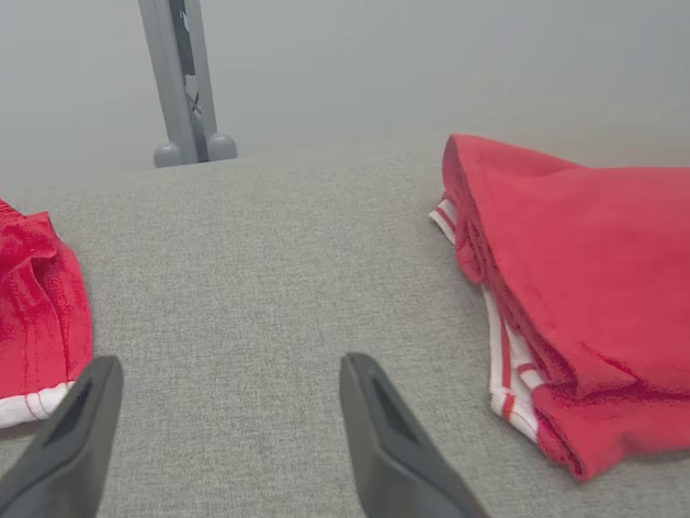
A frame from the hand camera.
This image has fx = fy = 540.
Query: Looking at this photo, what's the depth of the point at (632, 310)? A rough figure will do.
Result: 23 cm
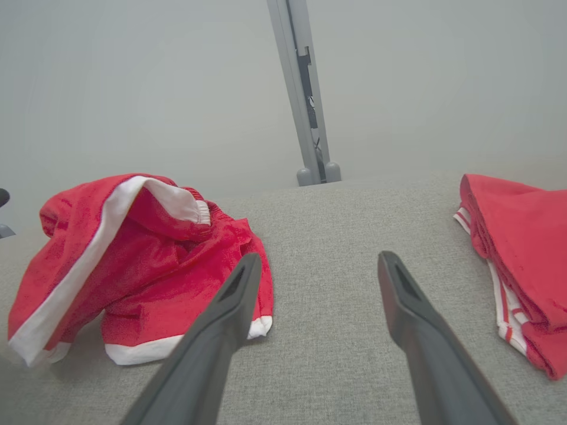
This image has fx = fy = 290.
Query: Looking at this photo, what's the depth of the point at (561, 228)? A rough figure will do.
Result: 20 cm
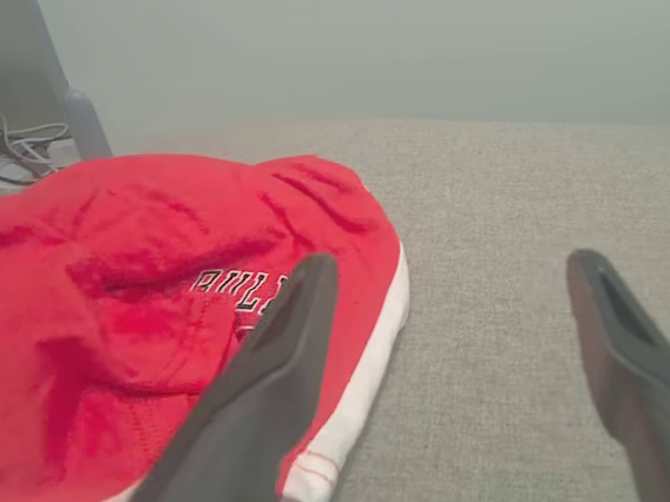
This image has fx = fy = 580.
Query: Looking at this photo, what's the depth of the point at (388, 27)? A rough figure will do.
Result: 71 cm
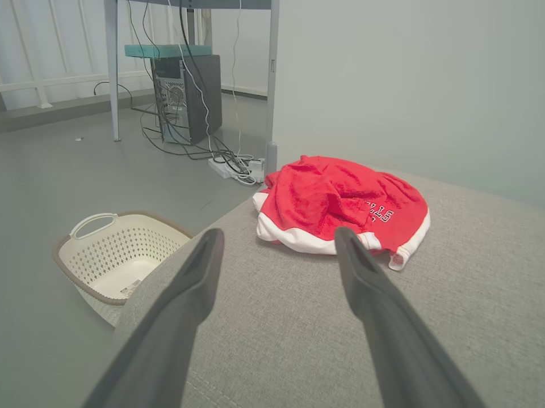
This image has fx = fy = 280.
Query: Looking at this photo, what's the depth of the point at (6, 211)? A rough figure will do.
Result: 110 cm
